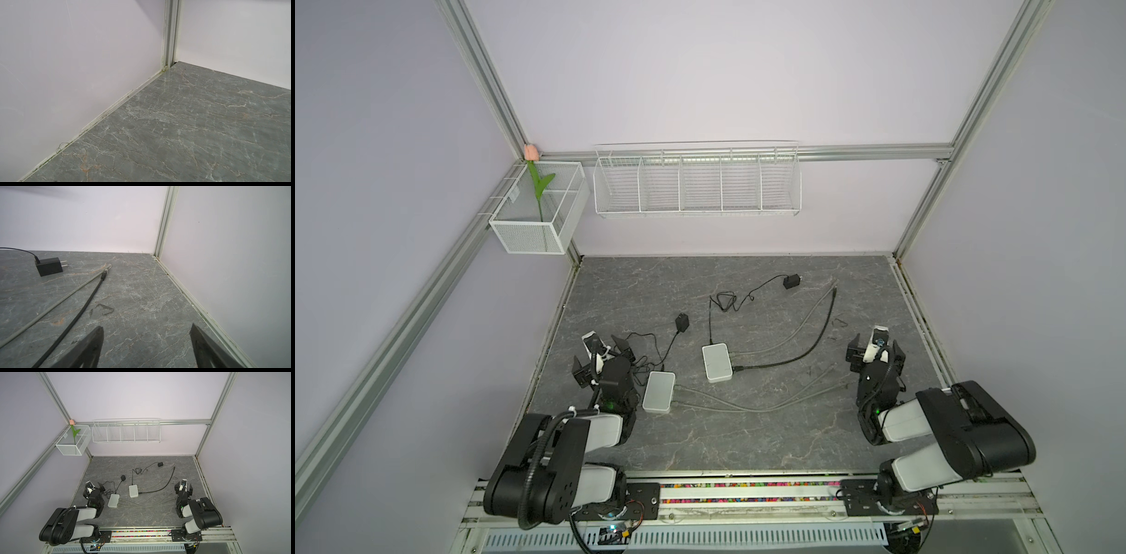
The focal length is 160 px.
What's the z-distance of the point at [198, 159] from the camera (mm)? Tell me briefly. -> About 250 mm.
How far is the point at [198, 159] away from the point at [194, 39] (mm)? Tell me briefly. -> Roughly 366 mm.
Which is nearer to the camera, would you say: the point at [146, 181] or the point at [138, 134]? Answer in a sentence. -> That would be the point at [146, 181].
